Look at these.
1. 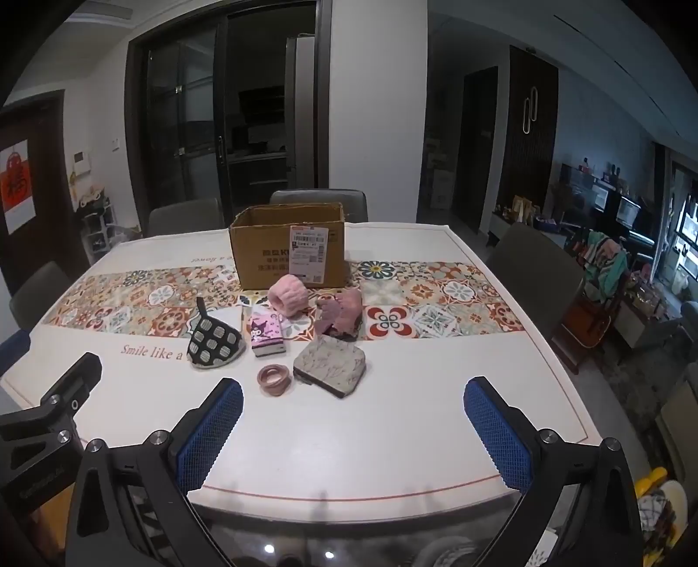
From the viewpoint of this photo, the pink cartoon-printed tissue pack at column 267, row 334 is 0.415 meters away.
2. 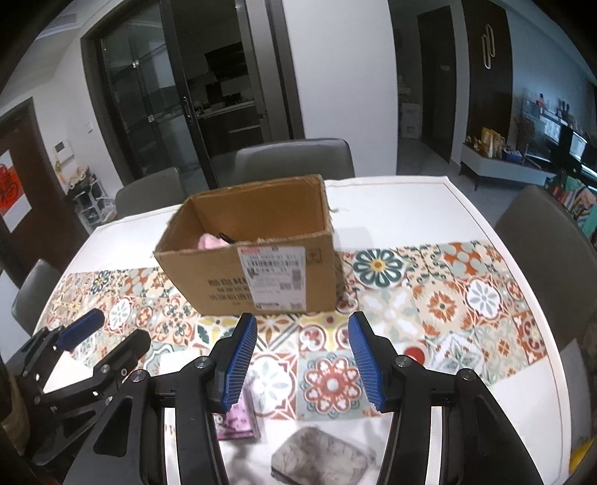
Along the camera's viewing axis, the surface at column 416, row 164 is 2.252 meters out.
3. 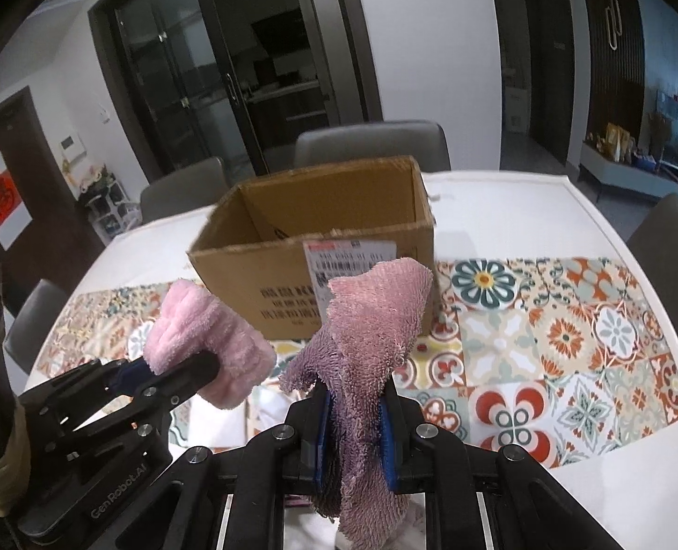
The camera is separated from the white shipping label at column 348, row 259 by 0.234 meters.
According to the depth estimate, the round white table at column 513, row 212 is 0.439 meters from the camera.
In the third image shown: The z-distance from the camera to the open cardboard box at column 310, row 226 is 0.387 meters.
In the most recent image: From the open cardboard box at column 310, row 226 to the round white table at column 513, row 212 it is 0.353 meters.
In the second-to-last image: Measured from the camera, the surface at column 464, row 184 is 1.876 meters away.
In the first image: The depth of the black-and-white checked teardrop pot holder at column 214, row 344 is 0.379 meters.
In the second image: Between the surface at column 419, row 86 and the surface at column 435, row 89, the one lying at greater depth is the surface at column 419, row 86.
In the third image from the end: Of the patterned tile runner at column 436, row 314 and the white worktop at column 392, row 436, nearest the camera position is the white worktop.
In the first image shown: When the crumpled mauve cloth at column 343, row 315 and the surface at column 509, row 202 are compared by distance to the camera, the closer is the crumpled mauve cloth at column 343, row 315.
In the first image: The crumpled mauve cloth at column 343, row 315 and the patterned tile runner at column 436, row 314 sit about 0.196 meters from each other.
